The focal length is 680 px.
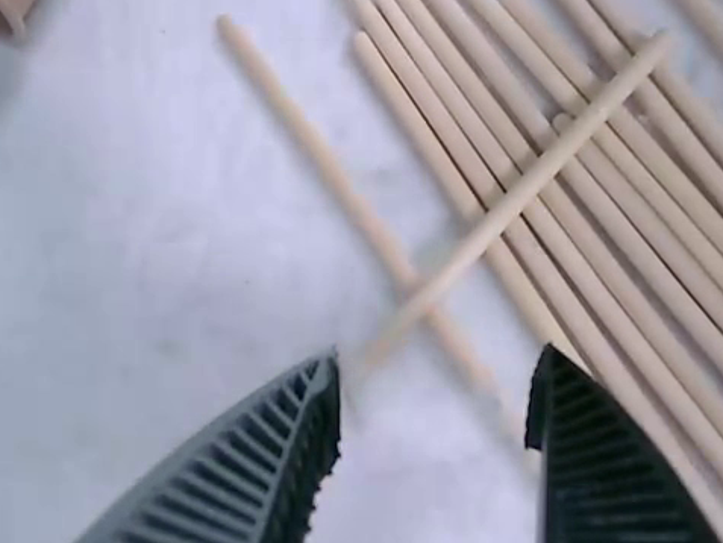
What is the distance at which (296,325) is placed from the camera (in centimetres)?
17.2

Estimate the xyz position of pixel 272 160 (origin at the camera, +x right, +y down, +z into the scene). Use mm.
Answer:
(-23, -29, 179)

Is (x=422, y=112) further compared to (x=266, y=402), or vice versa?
(x=422, y=112)

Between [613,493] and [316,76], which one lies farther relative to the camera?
[316,76]

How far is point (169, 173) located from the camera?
0.183 meters

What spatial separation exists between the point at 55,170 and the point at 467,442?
0.130 meters

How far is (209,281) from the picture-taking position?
0.177 metres

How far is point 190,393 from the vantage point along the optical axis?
0.571 ft

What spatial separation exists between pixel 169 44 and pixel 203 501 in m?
0.137

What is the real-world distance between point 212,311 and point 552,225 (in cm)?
8.7

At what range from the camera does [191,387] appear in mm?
174

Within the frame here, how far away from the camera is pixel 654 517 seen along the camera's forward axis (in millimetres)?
87

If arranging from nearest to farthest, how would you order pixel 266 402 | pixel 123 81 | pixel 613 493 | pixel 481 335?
pixel 613 493 < pixel 266 402 < pixel 481 335 < pixel 123 81

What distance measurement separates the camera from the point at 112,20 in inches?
7.56

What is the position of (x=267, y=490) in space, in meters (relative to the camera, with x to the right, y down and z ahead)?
(-0.013, 0.030, 0.096)

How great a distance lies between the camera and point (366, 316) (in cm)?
17.0

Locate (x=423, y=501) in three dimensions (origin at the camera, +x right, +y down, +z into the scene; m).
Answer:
(0.015, 0.054, 0.162)

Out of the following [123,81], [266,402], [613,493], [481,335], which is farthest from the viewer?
[123,81]

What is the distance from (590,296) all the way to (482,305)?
0.025 meters

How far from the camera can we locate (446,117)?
6.74 inches

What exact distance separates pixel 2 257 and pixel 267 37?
0.092 m
